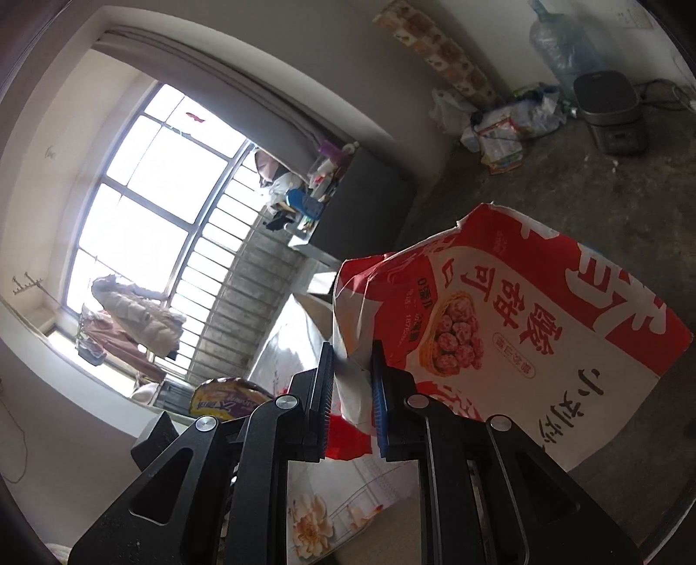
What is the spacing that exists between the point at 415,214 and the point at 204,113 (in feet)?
5.753

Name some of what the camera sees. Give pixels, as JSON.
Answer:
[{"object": "bag", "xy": [522, 343]}]

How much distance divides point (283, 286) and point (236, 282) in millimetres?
460

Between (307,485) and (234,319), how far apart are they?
2312 mm

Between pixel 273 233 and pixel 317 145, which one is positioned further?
pixel 273 233

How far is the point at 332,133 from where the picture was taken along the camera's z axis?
1.298 m

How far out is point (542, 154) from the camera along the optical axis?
72.3cm

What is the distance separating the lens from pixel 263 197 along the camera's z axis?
1.584 metres

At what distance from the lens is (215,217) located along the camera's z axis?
2.072 meters

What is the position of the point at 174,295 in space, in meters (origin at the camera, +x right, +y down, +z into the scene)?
(-1.676, 0.099, 2.033)

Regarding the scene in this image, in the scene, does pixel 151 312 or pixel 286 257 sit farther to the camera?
pixel 286 257

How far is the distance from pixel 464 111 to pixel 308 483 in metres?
1.460

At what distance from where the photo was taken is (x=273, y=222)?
1.852 metres

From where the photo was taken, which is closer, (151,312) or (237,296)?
(151,312)

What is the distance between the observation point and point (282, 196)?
152.2 cm

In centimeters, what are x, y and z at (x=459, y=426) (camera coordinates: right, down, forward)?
(2.9, 4.0, 6.3)

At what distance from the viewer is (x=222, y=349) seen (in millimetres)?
2321

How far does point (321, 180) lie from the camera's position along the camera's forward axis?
3.939 ft
